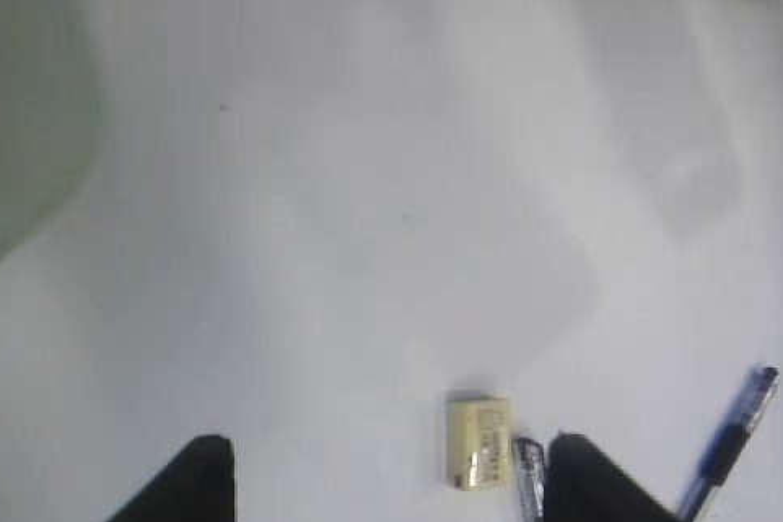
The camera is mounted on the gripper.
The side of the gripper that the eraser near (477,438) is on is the right.
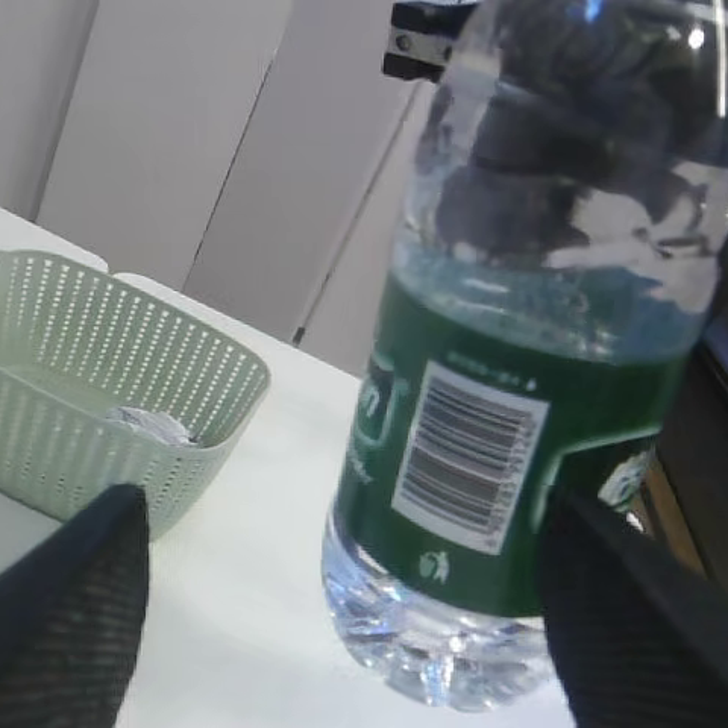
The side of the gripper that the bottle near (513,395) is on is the right.
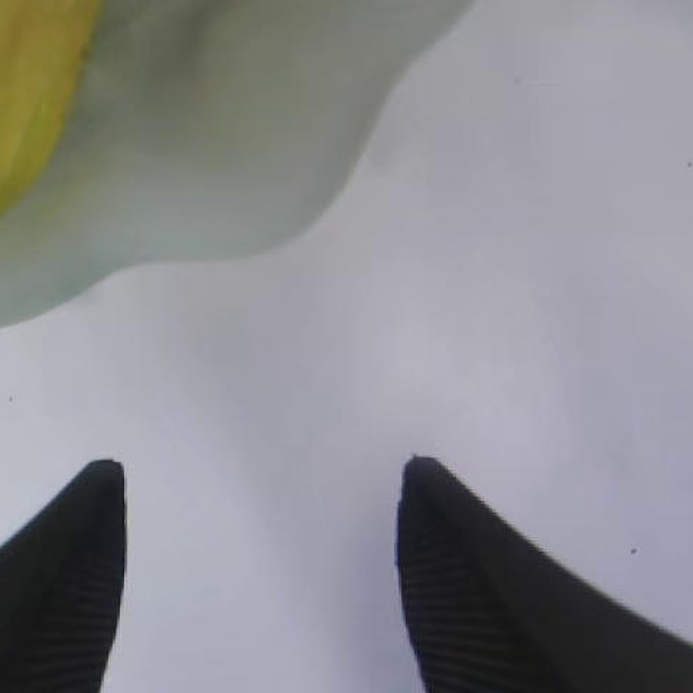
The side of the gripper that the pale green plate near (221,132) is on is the left.
